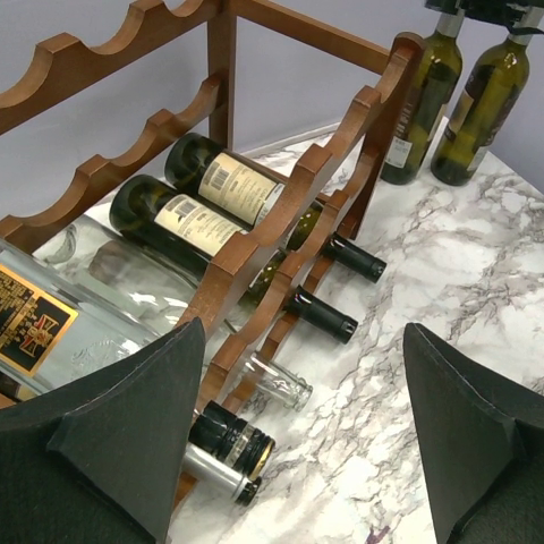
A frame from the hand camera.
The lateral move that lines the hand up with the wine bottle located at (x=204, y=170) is 13.5 centimetres left.
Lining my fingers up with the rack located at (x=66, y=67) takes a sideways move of 17.9 centimetres left.
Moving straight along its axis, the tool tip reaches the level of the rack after 23.9 centimetres.
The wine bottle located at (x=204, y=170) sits 53.1 centimetres from the camera.
